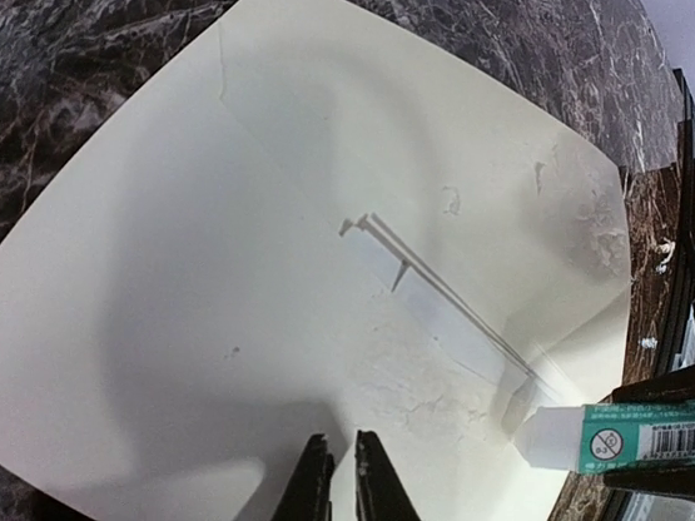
If I tell the robot to shift its gripper rightward in the camera frame, will that help it reach the small white cap at <549, 438>?
A: no
B: yes
Answer: B
Sweeping sideways from the photo's centre, which direction gets you to the small white cap at <549, 438> before you hit the edge, left or right?
A: right
B: left
Answer: A
